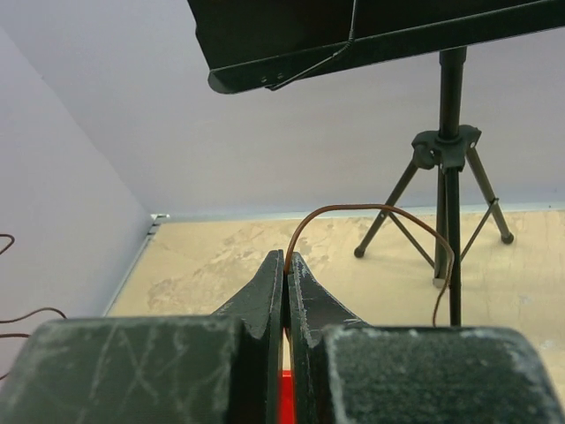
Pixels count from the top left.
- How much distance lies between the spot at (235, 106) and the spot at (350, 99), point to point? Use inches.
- 8.2 inches
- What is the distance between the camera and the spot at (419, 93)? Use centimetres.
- 54.5 centimetres
